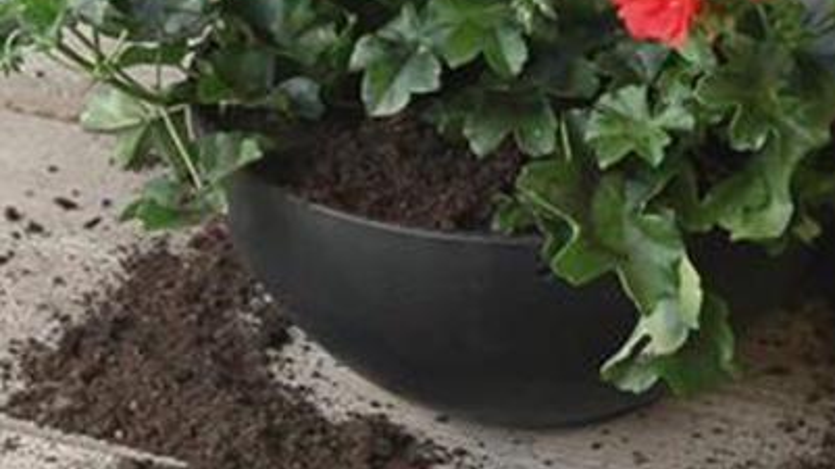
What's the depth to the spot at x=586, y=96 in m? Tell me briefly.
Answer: 1.89 m or so.
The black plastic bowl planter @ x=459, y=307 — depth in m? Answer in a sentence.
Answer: I'd estimate 1.88 m.
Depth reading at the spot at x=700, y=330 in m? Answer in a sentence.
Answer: The camera is 1.85 m from the spot at x=700, y=330.
